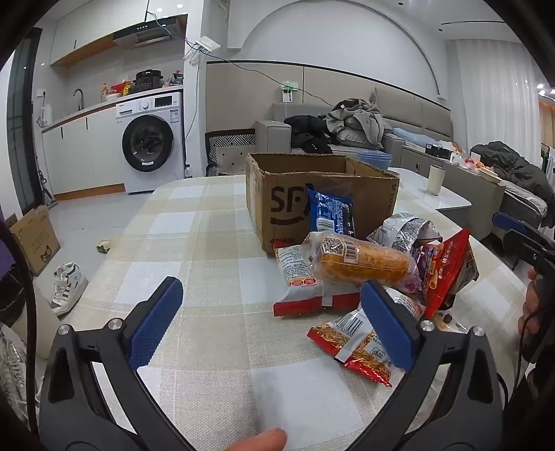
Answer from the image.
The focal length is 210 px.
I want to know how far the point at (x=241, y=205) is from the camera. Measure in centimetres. 53.9 centimetres
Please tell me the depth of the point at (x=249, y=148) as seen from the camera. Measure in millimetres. 2788 millimetres
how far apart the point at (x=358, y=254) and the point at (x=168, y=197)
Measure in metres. 0.561 metres
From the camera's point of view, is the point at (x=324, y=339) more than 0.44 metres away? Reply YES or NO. NO
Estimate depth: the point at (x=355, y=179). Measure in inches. 12.5 inches
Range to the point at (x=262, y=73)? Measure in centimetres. 238.7 centimetres
